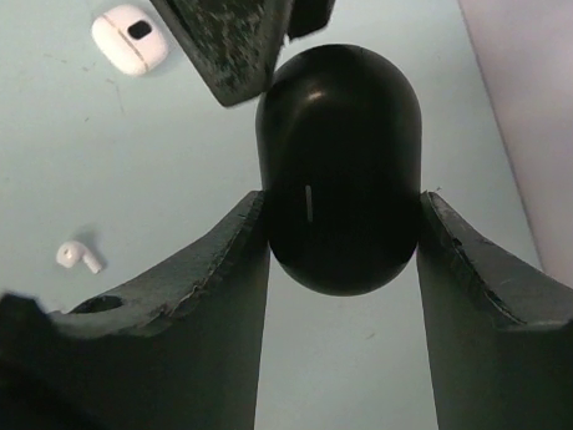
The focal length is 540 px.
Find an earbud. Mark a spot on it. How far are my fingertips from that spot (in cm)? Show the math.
Where the fingertips would meet: pixel (345, 203), depth ≈ 14.9 cm
Earbud: pixel (72, 252), depth ≈ 36.5 cm
Ahead = object depth − fingertip depth = 36.5 − 14.9 = 21.6 cm
Right of the fingertips ≈ -18.7 cm
Down from the fingertips ≈ 5.9 cm
Straight-line distance = √(ahead² + right² + down²) = √(21.6² + (-18.7)² + 5.9²) = 29.2 cm
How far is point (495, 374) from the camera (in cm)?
7.2
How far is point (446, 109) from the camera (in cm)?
58.0
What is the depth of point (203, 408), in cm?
7.6
